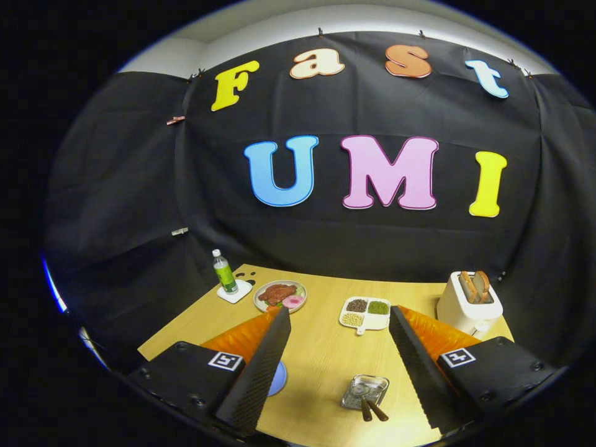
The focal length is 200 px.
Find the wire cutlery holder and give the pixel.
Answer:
(364,391)

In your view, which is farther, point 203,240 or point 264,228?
point 203,240

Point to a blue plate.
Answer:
(277, 378)

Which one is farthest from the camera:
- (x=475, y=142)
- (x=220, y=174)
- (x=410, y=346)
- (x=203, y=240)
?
(x=203, y=240)

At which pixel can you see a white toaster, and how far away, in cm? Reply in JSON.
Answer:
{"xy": [469, 302], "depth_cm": 31.7}

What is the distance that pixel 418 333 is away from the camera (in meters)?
0.086

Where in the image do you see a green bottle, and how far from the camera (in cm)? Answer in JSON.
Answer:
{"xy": [224, 272], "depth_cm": 75.6}

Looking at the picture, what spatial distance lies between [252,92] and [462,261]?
1293 millimetres

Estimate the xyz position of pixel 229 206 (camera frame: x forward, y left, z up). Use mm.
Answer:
(995, 352, 100)

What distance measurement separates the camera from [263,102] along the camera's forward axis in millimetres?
738

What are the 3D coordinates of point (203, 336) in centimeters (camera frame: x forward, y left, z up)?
(53.3, 34.6, -42.0)

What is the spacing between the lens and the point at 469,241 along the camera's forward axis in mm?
623

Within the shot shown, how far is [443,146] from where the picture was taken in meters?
0.551

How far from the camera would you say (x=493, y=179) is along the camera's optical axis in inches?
19.84

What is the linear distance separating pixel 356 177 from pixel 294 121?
14.23 inches

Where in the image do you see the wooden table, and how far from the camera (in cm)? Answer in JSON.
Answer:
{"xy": [317, 360], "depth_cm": 42.1}

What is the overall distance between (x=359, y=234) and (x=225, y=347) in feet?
2.515

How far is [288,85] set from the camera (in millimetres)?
671

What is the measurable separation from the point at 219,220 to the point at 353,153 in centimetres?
77.5

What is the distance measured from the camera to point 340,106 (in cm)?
63.9

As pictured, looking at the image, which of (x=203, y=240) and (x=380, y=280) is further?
(x=203, y=240)

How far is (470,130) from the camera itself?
0.476 m
